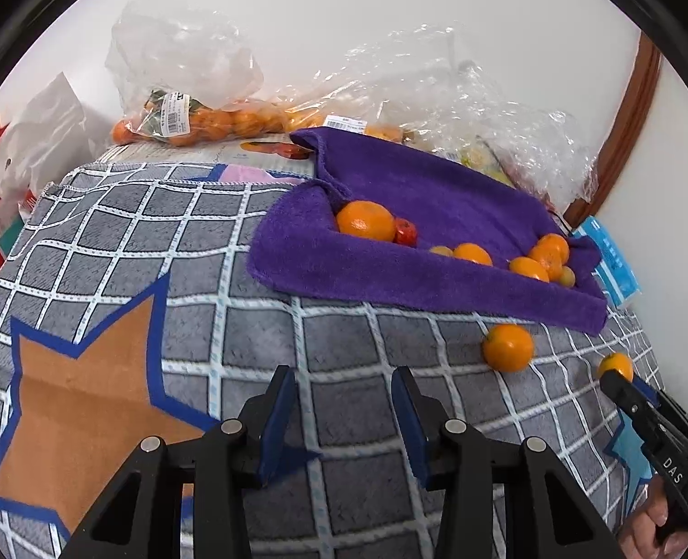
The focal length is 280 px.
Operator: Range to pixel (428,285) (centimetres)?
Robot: 16.3 centimetres.
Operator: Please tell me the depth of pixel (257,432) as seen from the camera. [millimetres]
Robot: 71 millimetres.
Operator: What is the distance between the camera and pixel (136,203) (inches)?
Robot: 6.8 inches.
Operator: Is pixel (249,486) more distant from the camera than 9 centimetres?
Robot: No.
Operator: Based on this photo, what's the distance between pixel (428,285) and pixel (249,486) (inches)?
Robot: 5.5 inches.
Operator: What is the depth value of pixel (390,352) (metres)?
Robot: 0.145 metres.
